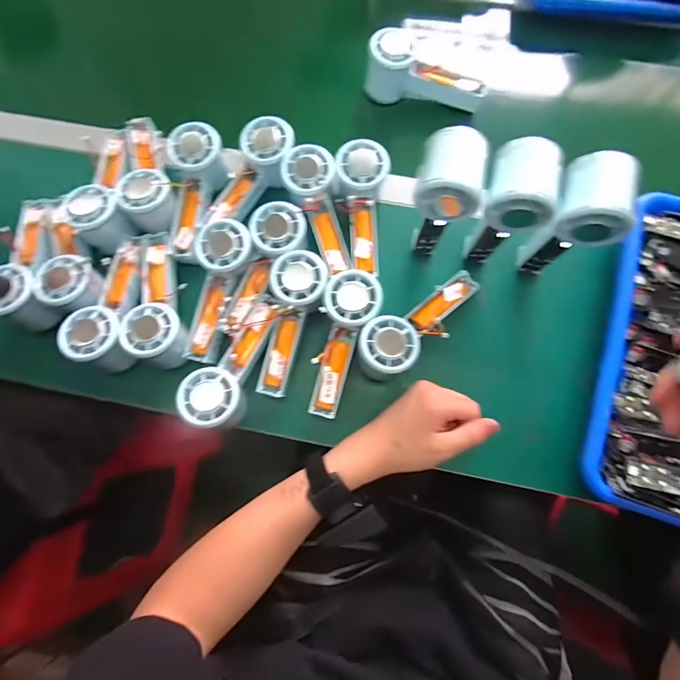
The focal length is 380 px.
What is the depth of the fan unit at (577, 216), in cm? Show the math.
Edges: (609, 150), (535, 274)
True span: about 14.3 cm
Apparent span = sqrt((609 - 535)^2 + (274 - 150)^2) = 144 px
Depth = focal length * true span / apparent span = 380 * 14.3 / 144 = 37.7 cm
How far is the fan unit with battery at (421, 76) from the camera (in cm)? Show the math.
Edges: (364, 77), (487, 90)
True span: about 15.5 cm
Apparent span = sqrt((487 - 364)^2 + (90 - 77)^2) = 124 px
Depth = focal length * true span / apparent span = 380 * 15.5 / 124 = 47.5 cm
